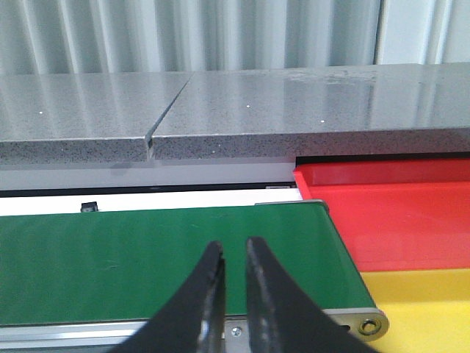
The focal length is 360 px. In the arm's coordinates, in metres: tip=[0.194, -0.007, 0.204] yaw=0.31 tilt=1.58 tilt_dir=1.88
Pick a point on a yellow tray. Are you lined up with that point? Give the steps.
Yellow tray: pixel (424, 304)
Where the gripper would land if lowered vertically: (239, 266)
Error right in the image ≈ 0.152 m
Error up in the image ≈ 0.167 m (as if seen from straight overhead; perspective puts the point's pixel below the landing spot)
Image right, in the arm's axes = (cos(yaw), sin(yaw)) = (cos(0.31), sin(0.31)) = (0.952, 0.305)
Image up, in the arm's axes = (-sin(yaw), cos(yaw)) = (-0.305, 0.952)
Move = error right · image right + error up · image up = 0.152 · (0.952, 0.305) + 0.167 · (-0.305, 0.952) = (0.094, 0.205) m
New position = tip + move = (0.194, -0.007) + (0.094, 0.205) = (0.288, 0.198) m
Distance to move = √(0.094² + 0.205²) = 0.226 m
Lined up (within 0.02 m)? 0.226 ≥ 0.02, so no
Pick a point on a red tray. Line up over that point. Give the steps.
Red tray: pixel (400, 212)
Where the gripper would land if lowered vertically: (239, 266)
Error right in the image ≈ 0.200 m
Error up in the image ≈ 0.324 m
Image right, in the arm's axes = (cos(yaw), sin(yaw)) = (cos(0.31), sin(0.31)) = (0.952, 0.305)
Image up, in the arm's axes = (-sin(yaw), cos(yaw)) = (-0.305, 0.952)
Move = error right · image right + error up · image up = 0.200 · (0.952, 0.305) + 0.324 · (-0.305, 0.952) = (0.092, 0.369) m
New position = tip + move = (0.194, -0.007) + (0.092, 0.369) = (0.286, 0.362) m
Distance to move = √(0.092² + 0.369²) = 0.380 m
Lined up already (within 0.02 m)? 0.380 ≥ 0.02, so no
